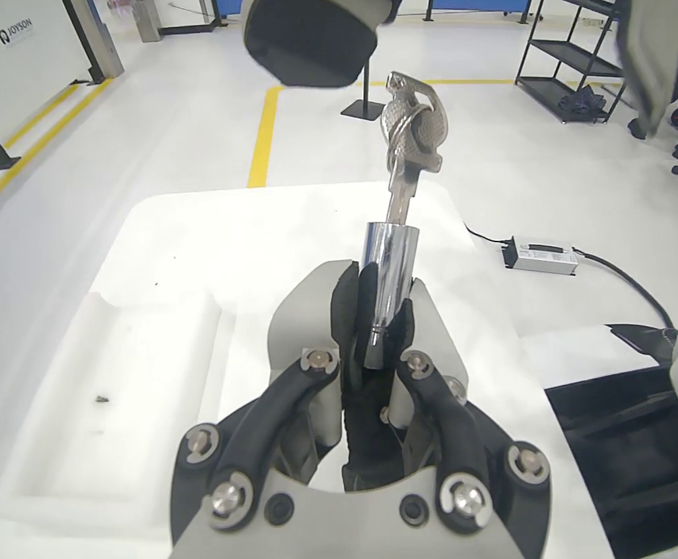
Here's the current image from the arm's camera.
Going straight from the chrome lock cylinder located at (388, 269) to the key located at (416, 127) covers 1.9 inches.
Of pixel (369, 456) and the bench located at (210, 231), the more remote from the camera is the bench located at (210, 231).
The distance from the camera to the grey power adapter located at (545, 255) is 49.4 inches.
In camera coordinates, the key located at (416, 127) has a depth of 4.1 inches.
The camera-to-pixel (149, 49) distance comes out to 144.1 inches.
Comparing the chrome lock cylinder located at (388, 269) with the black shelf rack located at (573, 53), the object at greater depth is the black shelf rack.
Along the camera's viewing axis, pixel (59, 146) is 84.7 inches out.
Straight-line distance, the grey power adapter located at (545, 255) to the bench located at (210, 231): 50.6 inches.
